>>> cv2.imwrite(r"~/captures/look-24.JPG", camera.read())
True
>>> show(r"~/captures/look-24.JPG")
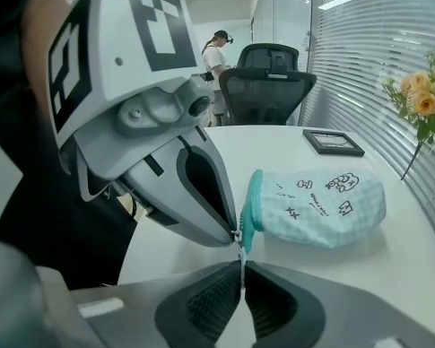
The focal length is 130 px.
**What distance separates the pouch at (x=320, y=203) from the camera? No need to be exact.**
around 5 inches

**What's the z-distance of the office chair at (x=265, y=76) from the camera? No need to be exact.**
around 24 inches

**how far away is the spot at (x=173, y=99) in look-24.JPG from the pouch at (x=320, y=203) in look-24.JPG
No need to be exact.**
around 8 inches

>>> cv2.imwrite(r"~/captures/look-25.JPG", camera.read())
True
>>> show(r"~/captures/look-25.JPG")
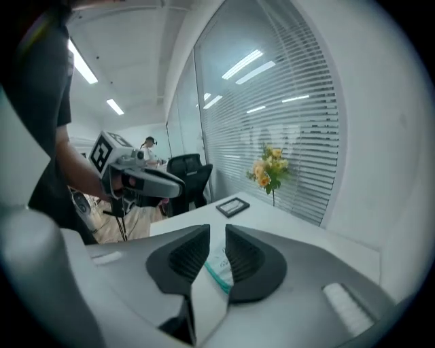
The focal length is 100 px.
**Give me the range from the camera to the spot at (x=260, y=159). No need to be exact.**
around 23 inches

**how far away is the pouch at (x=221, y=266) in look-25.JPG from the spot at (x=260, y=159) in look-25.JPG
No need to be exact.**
around 22 inches

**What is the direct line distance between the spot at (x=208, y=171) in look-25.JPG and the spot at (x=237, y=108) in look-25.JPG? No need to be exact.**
around 25 inches

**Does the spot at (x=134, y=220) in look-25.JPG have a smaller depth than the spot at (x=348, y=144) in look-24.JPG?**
no

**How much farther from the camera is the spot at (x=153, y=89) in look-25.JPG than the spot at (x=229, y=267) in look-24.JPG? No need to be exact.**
115 inches

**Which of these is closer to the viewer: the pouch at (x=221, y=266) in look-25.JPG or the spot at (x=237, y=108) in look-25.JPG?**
the pouch at (x=221, y=266) in look-25.JPG

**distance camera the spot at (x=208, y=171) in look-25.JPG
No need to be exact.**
around 41 inches

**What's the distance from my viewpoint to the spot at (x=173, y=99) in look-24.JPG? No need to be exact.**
around 4 inches

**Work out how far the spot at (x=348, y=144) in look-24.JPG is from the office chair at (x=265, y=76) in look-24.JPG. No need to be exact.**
around 21 inches

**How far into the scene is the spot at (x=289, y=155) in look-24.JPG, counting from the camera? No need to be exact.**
around 12 inches

